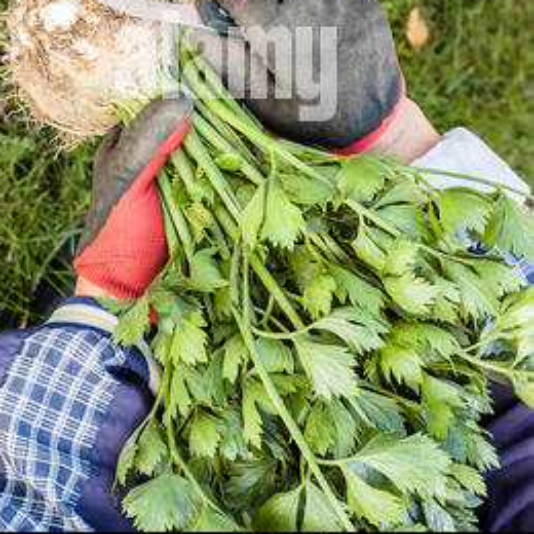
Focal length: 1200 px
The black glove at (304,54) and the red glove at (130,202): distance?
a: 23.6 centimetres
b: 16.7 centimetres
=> b
